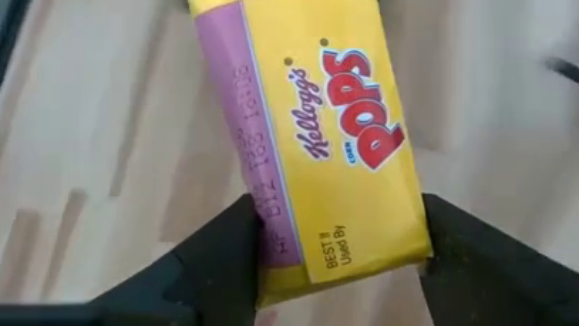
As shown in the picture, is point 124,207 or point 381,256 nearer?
point 381,256

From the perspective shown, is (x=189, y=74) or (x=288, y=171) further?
(x=189, y=74)

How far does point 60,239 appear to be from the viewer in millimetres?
384

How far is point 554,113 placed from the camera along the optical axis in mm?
366

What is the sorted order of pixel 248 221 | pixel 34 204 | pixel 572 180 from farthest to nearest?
1. pixel 34 204
2. pixel 572 180
3. pixel 248 221

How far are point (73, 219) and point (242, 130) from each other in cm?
34.4

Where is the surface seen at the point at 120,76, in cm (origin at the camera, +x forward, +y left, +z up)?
(40.8, 15.1, 7.8)

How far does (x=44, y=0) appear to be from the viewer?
0.431 m

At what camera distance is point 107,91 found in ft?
1.332

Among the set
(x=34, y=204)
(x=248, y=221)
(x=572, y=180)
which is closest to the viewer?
(x=248, y=221)

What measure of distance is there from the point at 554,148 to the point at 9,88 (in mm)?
472

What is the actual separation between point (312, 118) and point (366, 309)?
29.3 centimetres

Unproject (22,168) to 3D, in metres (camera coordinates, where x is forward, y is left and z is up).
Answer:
(0.400, 0.232, -0.005)

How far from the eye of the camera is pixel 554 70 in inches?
14.64

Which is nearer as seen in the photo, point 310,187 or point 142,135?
point 310,187

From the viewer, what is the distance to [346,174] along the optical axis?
0.297 ft

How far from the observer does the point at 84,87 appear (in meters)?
0.409

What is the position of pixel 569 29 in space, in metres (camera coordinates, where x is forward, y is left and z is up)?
(0.376, -0.236, 0.112)

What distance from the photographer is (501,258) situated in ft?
0.241

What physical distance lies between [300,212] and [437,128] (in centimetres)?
30.9

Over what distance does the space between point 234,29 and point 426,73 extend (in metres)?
0.323

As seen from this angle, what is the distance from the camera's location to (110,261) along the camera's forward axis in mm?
377

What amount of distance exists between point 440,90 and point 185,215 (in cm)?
23.4
